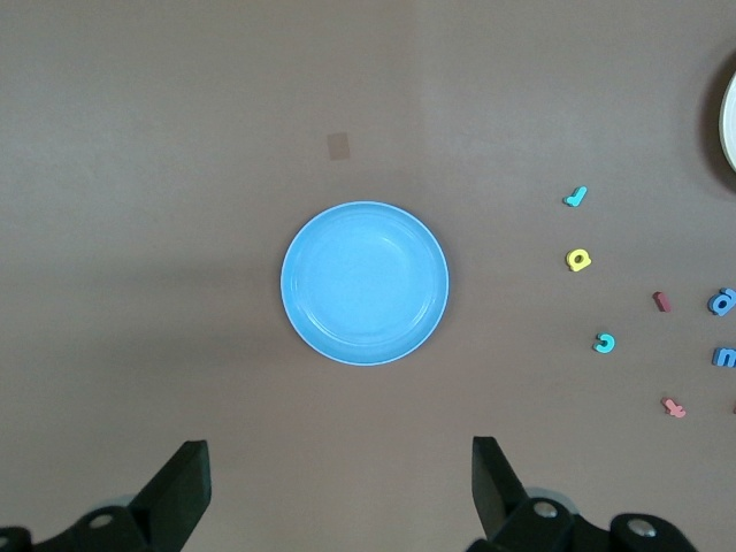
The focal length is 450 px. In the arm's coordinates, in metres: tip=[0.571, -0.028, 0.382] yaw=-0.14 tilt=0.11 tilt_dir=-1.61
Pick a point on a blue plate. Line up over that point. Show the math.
Blue plate: pixel (363, 273)
Going straight down, the gripper lands at: (359, 271)
Error right in the picture: about 0.005 m
Error up in the picture: about -0.002 m
Picture right, in the arm's axes = (cos(yaw), sin(yaw)) = (cos(-0.14), sin(-0.14)) = (0.990, -0.140)
Picture up, in the arm's axes = (-sin(yaw), cos(yaw)) = (0.140, 0.990)
Move = error right * picture right + error up * picture up = 0.005 * (0.990, -0.140) + (-0.002) * (0.140, 0.990) = (0.005, -0.003) m
Goal = tip + move = (0.571, -0.028) + (0.005, -0.003) = (0.576, -0.031) m
Distance to move = sqrt(0.005^2 + (-0.003)^2) = 0.006 m
Lined up to begin with (within 0.02 m)? 0.006 < 0.02, so yes
